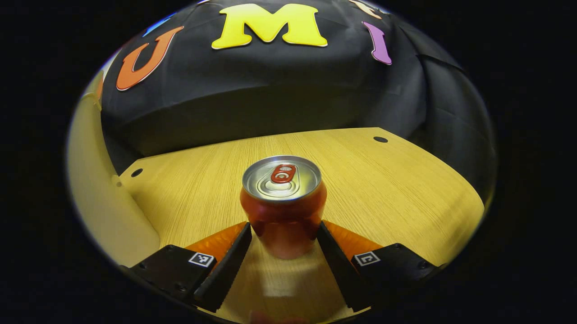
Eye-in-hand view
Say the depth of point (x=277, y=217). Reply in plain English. Seen from the camera, point (x=277, y=217) lies at a depth of 8.5cm.
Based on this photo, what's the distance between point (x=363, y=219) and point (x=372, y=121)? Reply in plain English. The segment joining point (x=363, y=219) and point (x=372, y=121) has a length of 50.7cm.
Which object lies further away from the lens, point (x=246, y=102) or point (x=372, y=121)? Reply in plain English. Of point (x=246, y=102) and point (x=372, y=121), the more distant from the viewpoint is point (x=372, y=121).
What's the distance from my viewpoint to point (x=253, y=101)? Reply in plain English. By my estimate, point (x=253, y=101) is 35.2cm from the camera.
